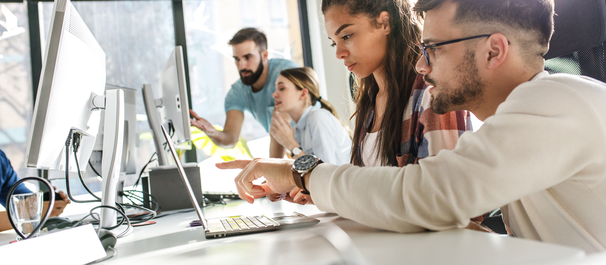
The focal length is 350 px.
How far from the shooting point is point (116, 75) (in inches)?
125

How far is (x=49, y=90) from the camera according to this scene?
0.82m

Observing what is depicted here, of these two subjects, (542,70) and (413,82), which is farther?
(413,82)

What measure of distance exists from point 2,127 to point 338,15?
3140mm

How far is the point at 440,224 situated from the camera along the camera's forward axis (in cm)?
55

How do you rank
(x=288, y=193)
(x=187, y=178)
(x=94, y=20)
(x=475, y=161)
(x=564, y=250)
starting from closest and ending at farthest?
(x=564, y=250)
(x=475, y=161)
(x=288, y=193)
(x=187, y=178)
(x=94, y=20)

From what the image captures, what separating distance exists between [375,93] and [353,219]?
85 centimetres

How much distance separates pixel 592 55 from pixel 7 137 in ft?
12.5

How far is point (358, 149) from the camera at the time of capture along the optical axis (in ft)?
4.33

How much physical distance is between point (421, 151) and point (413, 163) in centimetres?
9

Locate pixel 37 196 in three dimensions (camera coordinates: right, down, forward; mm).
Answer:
(-716, 173, 941)

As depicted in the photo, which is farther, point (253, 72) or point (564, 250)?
point (253, 72)

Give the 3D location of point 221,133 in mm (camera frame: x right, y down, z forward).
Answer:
(-756, 8, 3252)

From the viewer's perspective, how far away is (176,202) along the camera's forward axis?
4.83 ft

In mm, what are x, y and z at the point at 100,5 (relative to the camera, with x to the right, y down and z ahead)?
(-1864, -1163, 3207)

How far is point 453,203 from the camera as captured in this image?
504 millimetres

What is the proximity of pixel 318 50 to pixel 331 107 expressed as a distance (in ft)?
3.07

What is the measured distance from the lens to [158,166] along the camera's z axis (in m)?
1.60

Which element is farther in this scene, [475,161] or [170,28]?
[170,28]

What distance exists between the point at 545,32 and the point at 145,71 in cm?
321

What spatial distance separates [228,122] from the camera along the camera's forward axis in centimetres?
332

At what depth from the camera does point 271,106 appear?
10.9ft

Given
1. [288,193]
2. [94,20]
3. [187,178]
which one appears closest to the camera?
[288,193]
